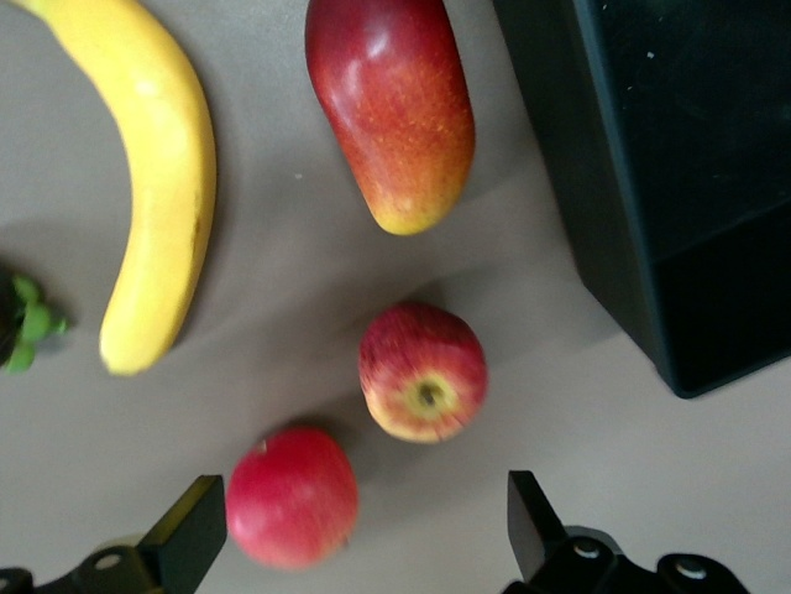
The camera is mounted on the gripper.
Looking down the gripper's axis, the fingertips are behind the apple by 0.077 metres.
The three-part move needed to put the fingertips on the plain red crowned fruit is 0.049 metres to the left, 0.054 metres down and 0.096 metres forward.
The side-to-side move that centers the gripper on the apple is 0.022 metres to the right.
